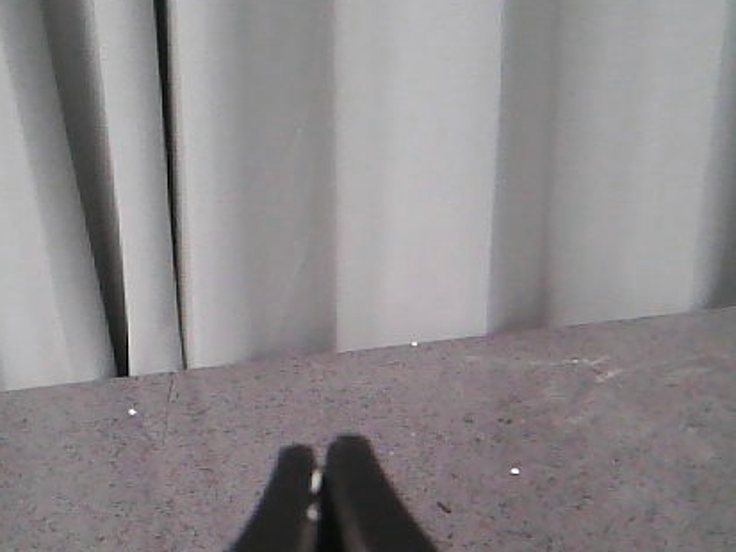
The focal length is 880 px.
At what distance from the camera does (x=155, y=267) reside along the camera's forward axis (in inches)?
24.72

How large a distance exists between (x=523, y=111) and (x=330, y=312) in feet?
0.72

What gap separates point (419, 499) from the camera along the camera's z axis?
20.30 inches

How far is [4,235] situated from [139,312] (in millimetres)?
109

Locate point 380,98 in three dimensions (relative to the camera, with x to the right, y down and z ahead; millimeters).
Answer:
(9, -129, 639)

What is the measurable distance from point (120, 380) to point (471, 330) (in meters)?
0.27

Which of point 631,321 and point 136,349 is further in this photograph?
point 631,321

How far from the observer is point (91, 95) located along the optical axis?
0.59 m

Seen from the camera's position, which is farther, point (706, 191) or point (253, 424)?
point (706, 191)

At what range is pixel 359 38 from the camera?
62.6cm

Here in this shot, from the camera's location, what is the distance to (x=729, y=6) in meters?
0.63

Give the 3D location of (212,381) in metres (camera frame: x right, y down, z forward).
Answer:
(-0.115, 0.079, 0.646)

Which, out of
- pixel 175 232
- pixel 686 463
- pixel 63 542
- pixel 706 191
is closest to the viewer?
pixel 63 542

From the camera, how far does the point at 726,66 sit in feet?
2.12

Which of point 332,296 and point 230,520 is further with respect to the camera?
point 332,296

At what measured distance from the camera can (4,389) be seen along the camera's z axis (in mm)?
670

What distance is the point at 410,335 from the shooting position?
71.4 cm

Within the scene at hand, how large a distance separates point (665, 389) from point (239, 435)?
0.29 metres

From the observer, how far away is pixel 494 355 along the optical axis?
662 mm

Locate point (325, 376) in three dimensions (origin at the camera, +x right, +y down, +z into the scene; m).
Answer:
(-0.032, 0.074, 0.644)

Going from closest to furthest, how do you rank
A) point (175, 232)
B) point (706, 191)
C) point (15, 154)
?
point (15, 154)
point (175, 232)
point (706, 191)

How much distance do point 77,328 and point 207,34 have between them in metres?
0.24

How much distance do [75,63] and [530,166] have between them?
1.112 ft
